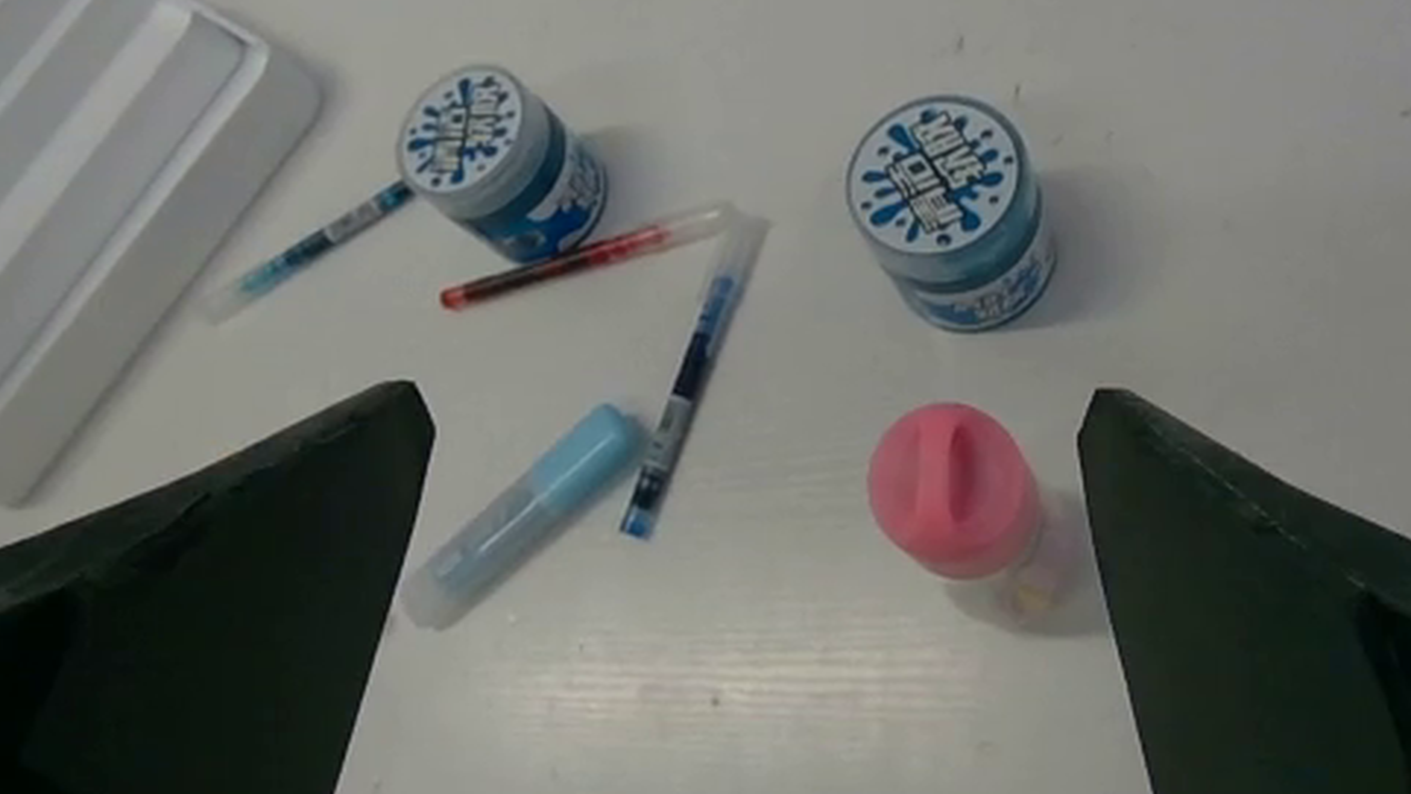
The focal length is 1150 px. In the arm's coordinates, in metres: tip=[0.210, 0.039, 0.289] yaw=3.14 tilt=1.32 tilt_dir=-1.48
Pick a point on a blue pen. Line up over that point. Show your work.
Blue pen: pixel (745, 232)
Going straight down, the gripper lands at: (1067, 655)
Error right in the image ≈ -0.118 m
Error up in the image ≈ 0.177 m
Image right, in the arm's axes = (cos(yaw), sin(yaw)) = (cos(3.14), sin(3.14)) = (-1.000, 0.002)
Image up, in the arm's axes = (-sin(yaw), cos(yaw)) = (-0.002, -1.000)
Move = error right × image right + error up × image up = -0.118 × (-1.000, 0.002) + 0.177 × (-0.002, -1.000) = (0.118, -0.177) m
New position = tip + move = (0.210, 0.039) + (0.118, -0.177) = (0.328, -0.138) m
Distance to move = √(0.118² + (-0.177)²) = 0.213 m
Lined up to begin with (within 0.02 m)? 0.213 ≥ 0.02, so no
